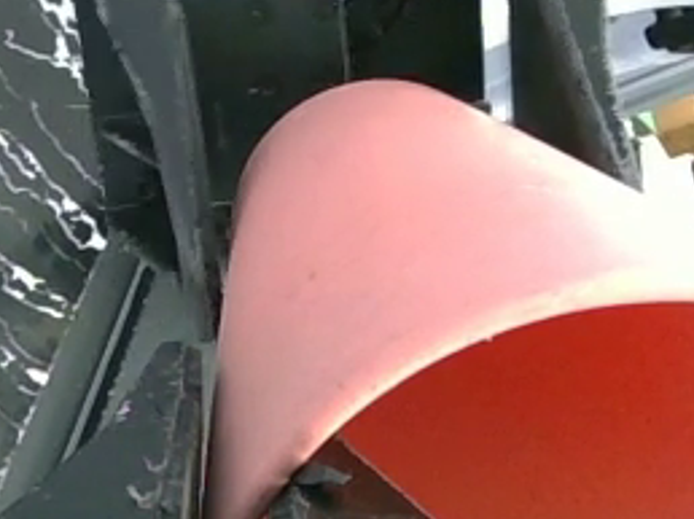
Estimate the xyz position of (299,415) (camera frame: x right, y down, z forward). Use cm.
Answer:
(-0.5, 1.4, 9.8)

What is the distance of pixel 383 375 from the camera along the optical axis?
3.71 inches

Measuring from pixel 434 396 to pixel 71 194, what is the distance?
478 mm

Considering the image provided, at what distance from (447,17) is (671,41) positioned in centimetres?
30.7

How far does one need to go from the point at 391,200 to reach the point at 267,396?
0.04m

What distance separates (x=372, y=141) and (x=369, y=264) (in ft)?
0.17

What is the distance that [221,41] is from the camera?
240mm

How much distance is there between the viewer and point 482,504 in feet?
0.60

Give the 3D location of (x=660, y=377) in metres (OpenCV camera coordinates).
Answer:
(0.049, 0.019, 0.170)

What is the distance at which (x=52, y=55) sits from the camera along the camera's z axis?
654 mm

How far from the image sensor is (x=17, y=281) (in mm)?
575

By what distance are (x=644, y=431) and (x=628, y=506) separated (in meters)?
0.01

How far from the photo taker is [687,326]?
16.6cm

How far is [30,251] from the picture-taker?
23.20 inches

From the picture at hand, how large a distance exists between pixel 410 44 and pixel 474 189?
13.8 centimetres

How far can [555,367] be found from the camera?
18.9cm

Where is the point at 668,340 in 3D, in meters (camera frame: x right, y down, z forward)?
(0.050, 0.013, 0.169)

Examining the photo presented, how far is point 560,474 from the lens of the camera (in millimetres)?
179
